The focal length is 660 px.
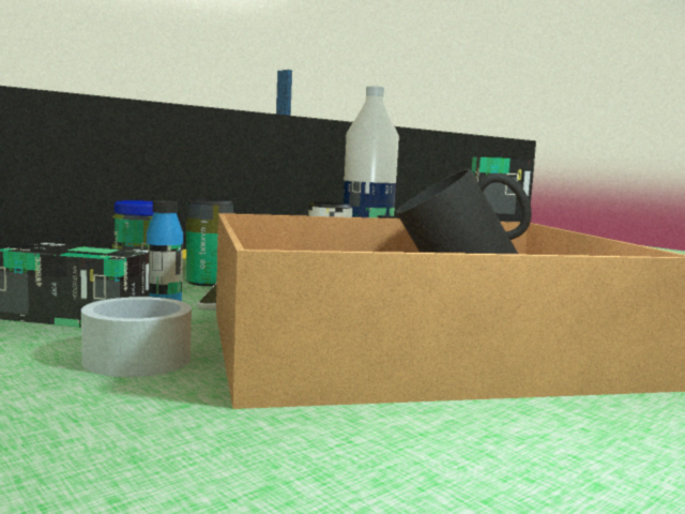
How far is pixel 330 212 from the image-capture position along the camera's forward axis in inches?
38.23

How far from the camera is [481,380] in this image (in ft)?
1.76

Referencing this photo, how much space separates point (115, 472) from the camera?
1.267 feet

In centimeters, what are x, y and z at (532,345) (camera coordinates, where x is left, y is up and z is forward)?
(-15.7, -7.3, 54.2)

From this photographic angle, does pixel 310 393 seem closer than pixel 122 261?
Yes

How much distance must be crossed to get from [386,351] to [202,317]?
316mm

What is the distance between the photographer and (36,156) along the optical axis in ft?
3.50

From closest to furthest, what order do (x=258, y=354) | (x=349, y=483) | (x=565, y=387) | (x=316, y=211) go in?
(x=349, y=483) < (x=258, y=354) < (x=565, y=387) < (x=316, y=211)

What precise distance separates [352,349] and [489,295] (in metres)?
0.12

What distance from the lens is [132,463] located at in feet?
1.31

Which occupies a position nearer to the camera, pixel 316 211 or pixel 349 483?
pixel 349 483

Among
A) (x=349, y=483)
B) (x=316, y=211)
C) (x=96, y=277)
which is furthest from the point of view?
(x=316, y=211)

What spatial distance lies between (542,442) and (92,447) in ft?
0.99

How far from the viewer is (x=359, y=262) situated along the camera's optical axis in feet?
1.63

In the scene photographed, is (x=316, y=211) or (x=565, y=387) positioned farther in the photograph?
(x=316, y=211)

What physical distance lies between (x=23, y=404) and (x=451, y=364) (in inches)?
12.82

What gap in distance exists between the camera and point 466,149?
5.874ft

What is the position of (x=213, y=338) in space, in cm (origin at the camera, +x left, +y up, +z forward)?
(13.3, -8.4, 67.5)

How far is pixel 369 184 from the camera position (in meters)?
1.07

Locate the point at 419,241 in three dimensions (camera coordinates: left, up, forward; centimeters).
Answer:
(-7.9, 1.6, 67.9)

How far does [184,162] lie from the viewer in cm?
124.3

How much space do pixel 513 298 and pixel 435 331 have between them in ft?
0.23

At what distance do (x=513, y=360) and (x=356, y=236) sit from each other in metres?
0.31
